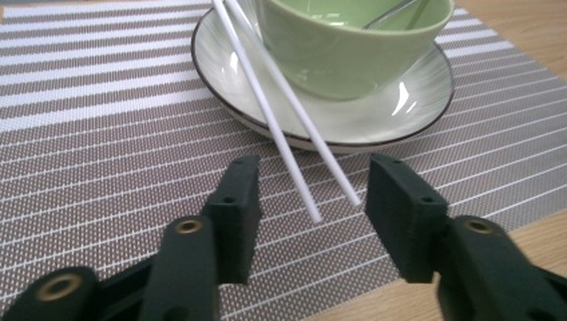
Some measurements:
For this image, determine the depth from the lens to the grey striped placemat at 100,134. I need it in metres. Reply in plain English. Close to 0.178 m.
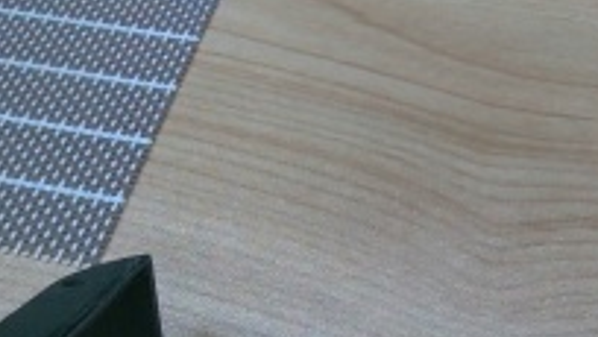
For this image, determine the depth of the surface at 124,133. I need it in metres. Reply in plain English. Close to 0.128 m.
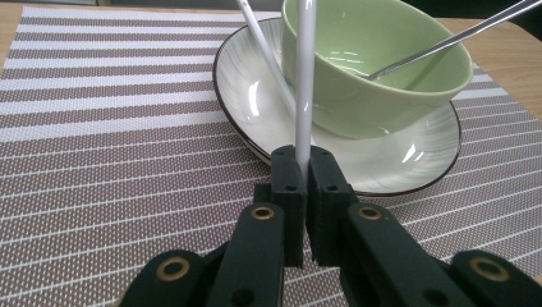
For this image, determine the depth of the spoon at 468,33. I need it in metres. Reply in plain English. Close to 0.180 m.
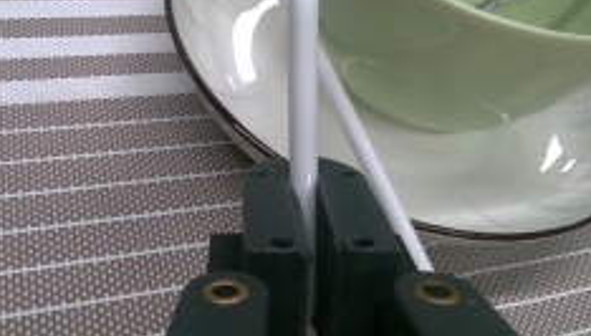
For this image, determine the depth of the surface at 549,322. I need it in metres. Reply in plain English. Close to 0.181 m.
